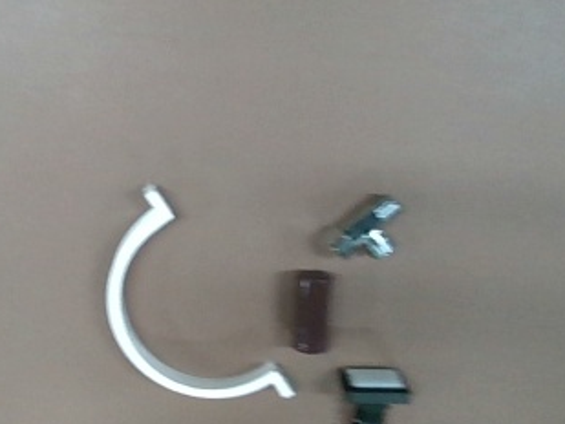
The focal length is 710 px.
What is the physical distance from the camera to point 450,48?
561 mm

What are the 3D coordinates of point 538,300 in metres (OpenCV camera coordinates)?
(0.207, 0.073, 0.612)

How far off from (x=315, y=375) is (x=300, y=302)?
74mm

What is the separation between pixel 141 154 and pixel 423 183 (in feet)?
0.731

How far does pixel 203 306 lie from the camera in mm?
571

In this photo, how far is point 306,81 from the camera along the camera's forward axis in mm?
549

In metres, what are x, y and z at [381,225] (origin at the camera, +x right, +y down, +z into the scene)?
(0.075, 0.011, 0.564)

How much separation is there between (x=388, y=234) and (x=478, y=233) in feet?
0.239

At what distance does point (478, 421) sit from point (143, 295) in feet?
0.995

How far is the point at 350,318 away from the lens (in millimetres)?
591

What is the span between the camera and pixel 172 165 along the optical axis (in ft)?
1.793

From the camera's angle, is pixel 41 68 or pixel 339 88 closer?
pixel 41 68

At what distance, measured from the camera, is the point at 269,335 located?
1.916 ft

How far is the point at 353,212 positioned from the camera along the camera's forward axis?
1.883 ft

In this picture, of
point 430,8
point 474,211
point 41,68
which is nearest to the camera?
point 41,68

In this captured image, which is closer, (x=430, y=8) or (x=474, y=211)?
(x=430, y=8)

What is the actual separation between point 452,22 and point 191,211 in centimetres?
24.6

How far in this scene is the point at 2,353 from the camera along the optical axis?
0.556m

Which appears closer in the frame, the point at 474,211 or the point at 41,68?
the point at 41,68

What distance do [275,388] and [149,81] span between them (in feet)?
0.890

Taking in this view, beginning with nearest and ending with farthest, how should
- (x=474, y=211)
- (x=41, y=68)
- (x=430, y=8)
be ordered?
(x=41, y=68)
(x=430, y=8)
(x=474, y=211)

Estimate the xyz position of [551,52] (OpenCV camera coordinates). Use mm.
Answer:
(204, -123, 573)

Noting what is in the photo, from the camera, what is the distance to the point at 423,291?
1.953 ft
